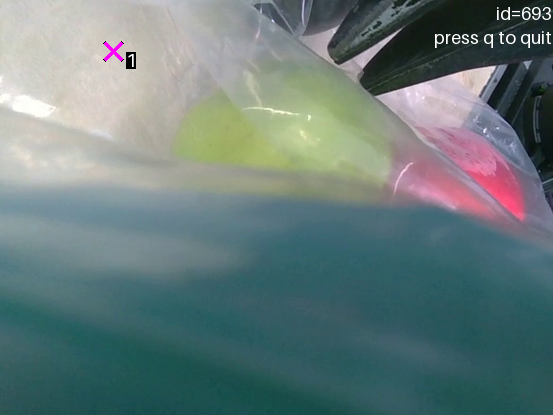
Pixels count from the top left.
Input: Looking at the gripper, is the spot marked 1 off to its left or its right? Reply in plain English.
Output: Left, judging by the image.
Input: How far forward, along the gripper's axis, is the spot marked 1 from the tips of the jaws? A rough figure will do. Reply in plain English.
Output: The spot marked 1: 5 centimetres.
